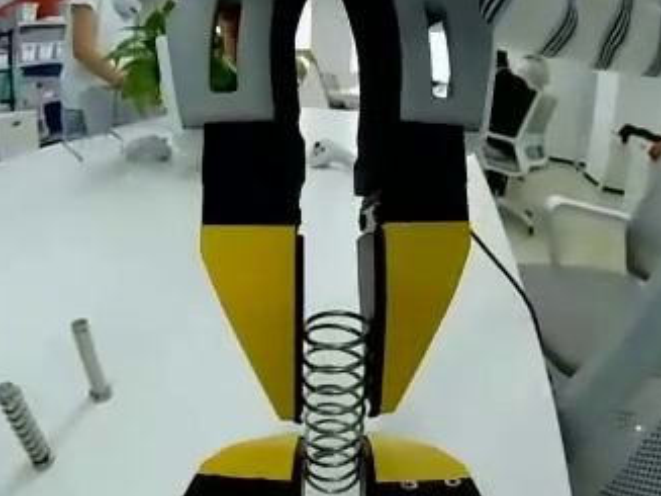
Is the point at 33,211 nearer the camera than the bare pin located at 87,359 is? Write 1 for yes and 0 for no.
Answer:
0
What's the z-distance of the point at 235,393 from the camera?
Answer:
Approximately 0.263 m.
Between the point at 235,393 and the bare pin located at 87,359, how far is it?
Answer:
Approximately 0.098 m.
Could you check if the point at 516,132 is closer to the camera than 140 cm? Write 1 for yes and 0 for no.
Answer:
0
